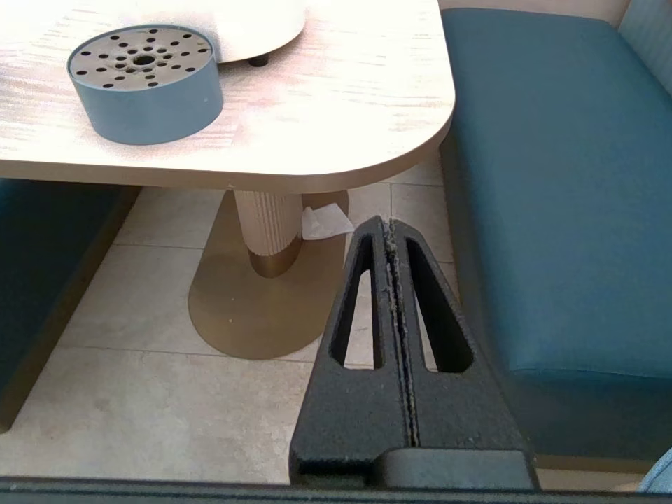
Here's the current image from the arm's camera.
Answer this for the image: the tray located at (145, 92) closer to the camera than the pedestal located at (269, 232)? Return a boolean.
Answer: true
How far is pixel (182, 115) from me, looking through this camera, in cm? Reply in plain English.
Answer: Pixel (182, 115) appears at a camera distance of 37.4 centimeters.
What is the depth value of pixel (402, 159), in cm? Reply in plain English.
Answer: The z-distance from the camera to pixel (402, 159) is 37.2 centimeters.
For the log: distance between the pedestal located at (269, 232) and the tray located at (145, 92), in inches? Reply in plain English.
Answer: The actual distance between the pedestal located at (269, 232) and the tray located at (145, 92) is close to 29.5 inches.
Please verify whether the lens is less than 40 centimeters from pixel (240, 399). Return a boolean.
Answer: false
